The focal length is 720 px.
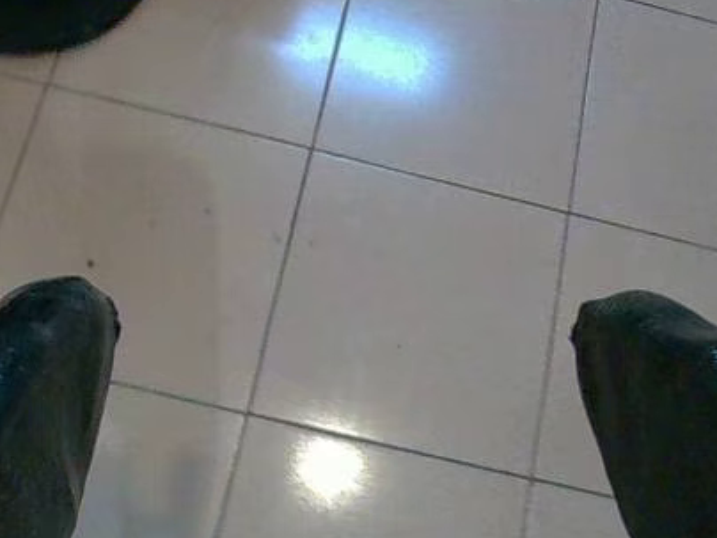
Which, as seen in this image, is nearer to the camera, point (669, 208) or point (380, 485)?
point (380, 485)

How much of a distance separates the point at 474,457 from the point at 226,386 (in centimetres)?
25.7

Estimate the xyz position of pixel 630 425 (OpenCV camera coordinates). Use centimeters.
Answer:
(3.3, 1.9, 8.8)

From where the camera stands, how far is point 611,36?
0.890 m

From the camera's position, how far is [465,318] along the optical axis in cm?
75.9

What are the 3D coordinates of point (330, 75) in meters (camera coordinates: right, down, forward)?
(-0.032, -0.217, 0.823)

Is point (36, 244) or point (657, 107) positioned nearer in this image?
point (36, 244)

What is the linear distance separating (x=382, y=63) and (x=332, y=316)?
305 millimetres

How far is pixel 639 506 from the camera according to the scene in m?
0.085

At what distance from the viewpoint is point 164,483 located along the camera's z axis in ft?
2.176

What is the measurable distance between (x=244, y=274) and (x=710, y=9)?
0.658m

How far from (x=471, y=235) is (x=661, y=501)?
71.7 cm

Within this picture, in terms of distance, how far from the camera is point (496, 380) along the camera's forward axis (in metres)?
0.743

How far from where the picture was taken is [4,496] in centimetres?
6.3

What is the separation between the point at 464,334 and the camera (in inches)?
29.66

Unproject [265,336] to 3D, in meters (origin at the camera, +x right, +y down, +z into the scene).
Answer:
(-0.095, 0.069, 0.724)

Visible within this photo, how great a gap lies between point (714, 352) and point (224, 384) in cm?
65.9

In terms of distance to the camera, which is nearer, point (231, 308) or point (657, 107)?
point (231, 308)

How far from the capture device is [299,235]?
2.499ft

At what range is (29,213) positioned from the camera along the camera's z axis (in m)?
0.727

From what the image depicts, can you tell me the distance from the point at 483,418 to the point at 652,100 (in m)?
0.434
